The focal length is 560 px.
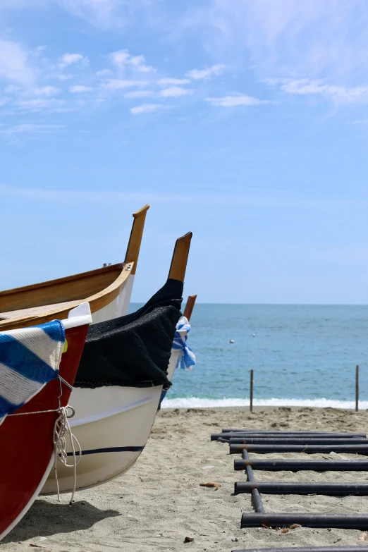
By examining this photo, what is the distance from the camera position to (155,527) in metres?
4.89

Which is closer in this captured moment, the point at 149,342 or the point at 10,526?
the point at 10,526

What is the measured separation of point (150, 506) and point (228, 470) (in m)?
1.70

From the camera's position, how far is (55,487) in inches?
201

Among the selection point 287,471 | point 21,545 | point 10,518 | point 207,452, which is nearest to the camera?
point 10,518

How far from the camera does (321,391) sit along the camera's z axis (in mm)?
25906

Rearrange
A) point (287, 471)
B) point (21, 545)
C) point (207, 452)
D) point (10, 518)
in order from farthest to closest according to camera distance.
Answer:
point (207, 452) → point (287, 471) → point (21, 545) → point (10, 518)

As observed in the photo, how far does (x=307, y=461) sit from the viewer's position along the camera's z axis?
265 inches

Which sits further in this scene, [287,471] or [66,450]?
[287,471]

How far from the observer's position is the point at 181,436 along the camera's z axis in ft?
32.7

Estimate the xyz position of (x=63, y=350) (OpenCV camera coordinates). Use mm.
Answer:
(-758, 467, 3510)

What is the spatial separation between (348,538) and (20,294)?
592 centimetres

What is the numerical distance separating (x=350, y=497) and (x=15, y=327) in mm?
3710

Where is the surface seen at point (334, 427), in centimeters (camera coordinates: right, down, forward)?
(294, 296, 1089)

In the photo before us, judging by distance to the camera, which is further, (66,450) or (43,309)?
(43,309)

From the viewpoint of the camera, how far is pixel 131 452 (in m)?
5.25

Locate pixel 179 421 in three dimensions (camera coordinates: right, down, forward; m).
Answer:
(-0.10, 3.07, 11.72)

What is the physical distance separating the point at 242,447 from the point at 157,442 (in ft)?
6.82

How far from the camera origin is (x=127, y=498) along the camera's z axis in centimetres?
592

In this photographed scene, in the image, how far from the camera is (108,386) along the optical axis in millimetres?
4879

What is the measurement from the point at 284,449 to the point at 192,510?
2589 mm

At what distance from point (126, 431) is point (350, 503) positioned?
90.1 inches

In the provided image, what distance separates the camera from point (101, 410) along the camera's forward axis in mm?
4871
